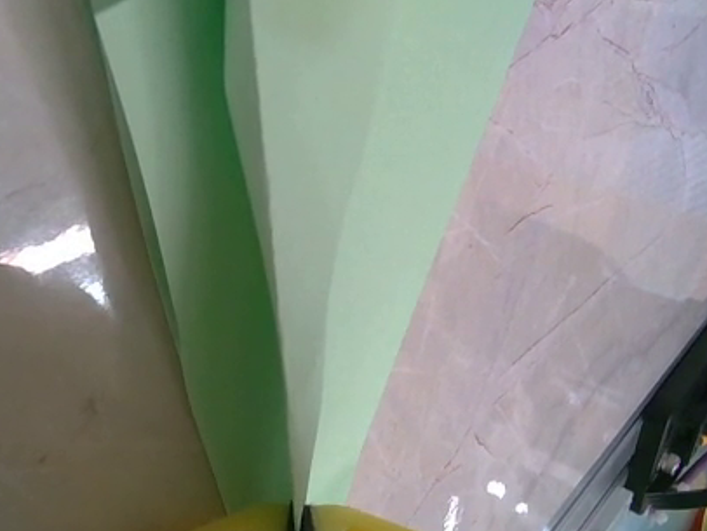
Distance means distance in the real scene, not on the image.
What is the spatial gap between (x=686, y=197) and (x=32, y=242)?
233 mm

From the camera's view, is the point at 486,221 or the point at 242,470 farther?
the point at 486,221

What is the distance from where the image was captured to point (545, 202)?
14.4cm

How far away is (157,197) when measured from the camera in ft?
0.211

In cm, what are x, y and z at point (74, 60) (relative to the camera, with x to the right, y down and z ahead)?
(-2.3, -1.7, 5.4)

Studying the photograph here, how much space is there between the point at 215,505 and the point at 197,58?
0.057 meters

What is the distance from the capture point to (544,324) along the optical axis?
0.554ft

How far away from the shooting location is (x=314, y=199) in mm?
82

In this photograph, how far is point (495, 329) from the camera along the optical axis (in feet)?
0.477

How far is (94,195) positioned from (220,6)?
2.1 centimetres

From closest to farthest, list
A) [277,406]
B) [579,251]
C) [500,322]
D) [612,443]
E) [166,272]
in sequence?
[166,272], [277,406], [500,322], [579,251], [612,443]

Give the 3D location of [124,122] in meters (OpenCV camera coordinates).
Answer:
(-0.020, -0.013, 0.060)

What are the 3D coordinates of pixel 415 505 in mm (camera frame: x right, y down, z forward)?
(13, 50, 142)

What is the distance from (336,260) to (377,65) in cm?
2.5

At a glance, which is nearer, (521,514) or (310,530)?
(310,530)

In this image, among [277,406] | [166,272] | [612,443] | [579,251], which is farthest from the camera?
[612,443]

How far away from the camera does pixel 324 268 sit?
0.087 meters

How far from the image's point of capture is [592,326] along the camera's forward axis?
0.666 feet

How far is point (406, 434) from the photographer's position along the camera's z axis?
12.8cm

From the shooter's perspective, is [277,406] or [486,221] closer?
[277,406]

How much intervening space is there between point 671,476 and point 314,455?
301mm

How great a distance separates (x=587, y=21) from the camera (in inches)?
5.20

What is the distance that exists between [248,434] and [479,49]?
0.065 meters
